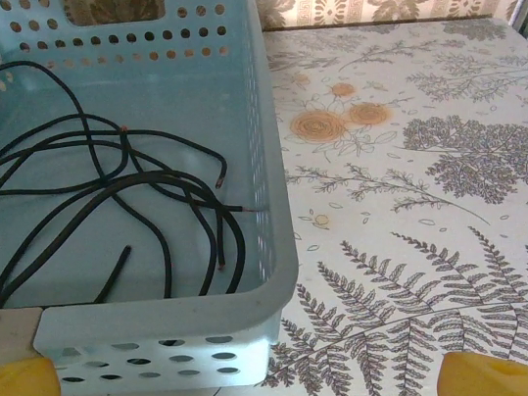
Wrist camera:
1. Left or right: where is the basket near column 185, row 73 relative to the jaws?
Left.
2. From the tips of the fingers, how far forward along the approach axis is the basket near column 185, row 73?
26.8 cm.
